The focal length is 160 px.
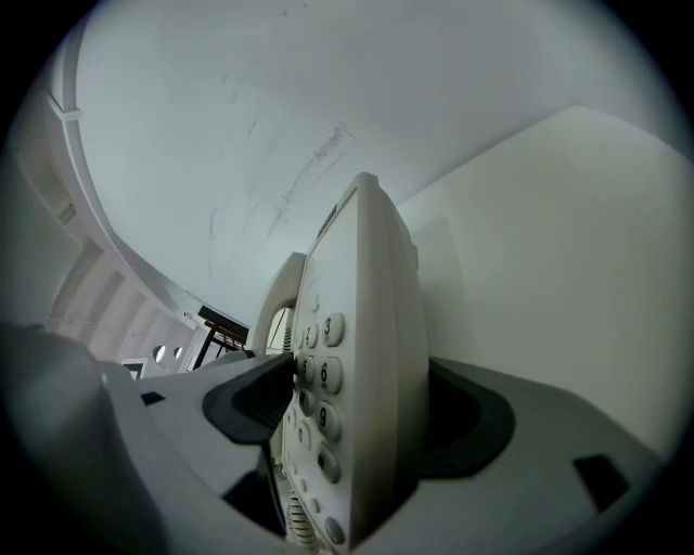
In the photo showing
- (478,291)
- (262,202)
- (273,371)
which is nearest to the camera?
(273,371)

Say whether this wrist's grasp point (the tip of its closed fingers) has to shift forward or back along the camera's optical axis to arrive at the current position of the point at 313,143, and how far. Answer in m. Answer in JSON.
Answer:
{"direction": "forward", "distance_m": 0.097}

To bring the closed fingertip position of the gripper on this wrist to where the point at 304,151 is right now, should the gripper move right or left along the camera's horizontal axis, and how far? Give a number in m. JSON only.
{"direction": "left", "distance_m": 0.061}

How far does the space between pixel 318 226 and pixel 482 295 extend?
0.982 ft

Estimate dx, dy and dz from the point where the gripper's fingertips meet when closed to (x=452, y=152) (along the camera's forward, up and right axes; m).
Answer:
(0.065, 0.225, 0.152)

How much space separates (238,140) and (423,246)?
341 mm

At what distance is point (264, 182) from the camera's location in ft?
0.870

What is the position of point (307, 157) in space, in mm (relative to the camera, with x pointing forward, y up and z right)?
(222, 187, -64)

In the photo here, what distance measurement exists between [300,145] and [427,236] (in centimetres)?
22.8

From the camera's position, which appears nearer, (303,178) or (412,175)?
(412,175)

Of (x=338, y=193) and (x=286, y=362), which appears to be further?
(x=338, y=193)

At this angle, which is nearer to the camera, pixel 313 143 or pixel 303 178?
pixel 313 143

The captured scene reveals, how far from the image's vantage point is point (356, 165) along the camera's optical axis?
220mm

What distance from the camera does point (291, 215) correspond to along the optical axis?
0.315 metres

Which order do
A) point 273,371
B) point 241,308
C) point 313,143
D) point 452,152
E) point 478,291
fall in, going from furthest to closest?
point 241,308, point 313,143, point 452,152, point 478,291, point 273,371

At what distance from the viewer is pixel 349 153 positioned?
208 millimetres

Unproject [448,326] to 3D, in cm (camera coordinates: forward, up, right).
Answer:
(10.6, -3.7, 7.3)

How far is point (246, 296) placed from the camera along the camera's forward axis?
2.305 feet

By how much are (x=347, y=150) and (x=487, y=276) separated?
9.31 inches

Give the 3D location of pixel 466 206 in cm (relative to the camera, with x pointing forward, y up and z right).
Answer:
(14.1, 7.3, 12.4)

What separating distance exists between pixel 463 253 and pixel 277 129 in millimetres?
299

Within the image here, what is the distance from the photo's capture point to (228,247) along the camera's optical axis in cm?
44.4

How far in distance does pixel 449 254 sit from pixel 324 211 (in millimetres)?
234

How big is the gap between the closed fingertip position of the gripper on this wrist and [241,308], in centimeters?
99.3

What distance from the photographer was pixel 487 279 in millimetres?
97

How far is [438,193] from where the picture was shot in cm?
18.7

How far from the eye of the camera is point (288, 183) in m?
0.262
